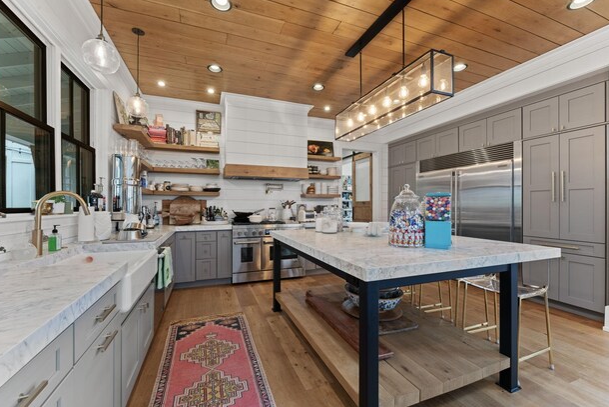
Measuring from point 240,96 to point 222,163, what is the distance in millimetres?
1101

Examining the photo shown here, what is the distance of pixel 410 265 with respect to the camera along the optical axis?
1280mm

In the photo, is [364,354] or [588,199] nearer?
[364,354]

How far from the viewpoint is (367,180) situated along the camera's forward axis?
6121mm

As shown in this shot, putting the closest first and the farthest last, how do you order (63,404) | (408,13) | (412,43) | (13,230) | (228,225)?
(63,404) → (13,230) → (408,13) → (412,43) → (228,225)

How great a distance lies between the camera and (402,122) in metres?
5.03

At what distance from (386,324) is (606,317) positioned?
2.33m

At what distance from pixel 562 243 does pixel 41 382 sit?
418cm

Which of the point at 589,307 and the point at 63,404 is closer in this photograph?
the point at 63,404

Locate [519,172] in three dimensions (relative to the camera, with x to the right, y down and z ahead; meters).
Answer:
(2.66, -0.38, 3.33)

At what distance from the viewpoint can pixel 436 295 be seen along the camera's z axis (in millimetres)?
3453

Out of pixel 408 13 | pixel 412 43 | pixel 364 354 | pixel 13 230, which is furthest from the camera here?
pixel 412 43

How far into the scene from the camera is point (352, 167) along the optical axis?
667 centimetres

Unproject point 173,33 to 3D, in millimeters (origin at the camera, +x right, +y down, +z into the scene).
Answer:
(-1283, -1659, 2685)

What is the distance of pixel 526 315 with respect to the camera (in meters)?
2.83

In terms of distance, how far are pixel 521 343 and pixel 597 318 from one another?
125cm

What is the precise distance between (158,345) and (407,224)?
2261 mm

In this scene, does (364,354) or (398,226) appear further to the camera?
(398,226)

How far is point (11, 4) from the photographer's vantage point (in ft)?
5.52

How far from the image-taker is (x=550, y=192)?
305cm

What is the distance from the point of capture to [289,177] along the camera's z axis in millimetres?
4643

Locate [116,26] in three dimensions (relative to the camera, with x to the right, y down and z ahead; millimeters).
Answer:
(-1761, -1654, 2577)

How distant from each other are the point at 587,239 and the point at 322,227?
2.73 meters
